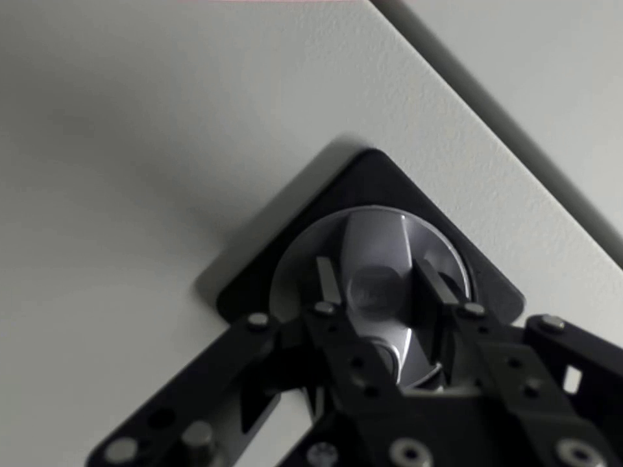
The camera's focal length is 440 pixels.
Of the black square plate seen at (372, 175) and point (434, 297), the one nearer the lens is point (434, 297).
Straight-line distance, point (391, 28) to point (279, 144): 6.0 cm.
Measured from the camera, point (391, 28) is 16.8 cm away.
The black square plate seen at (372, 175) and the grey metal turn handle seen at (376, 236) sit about 2.4 cm from each other.
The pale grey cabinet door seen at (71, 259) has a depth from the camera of 16.9 cm.
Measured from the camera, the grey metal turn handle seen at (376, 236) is 16.6 cm away.
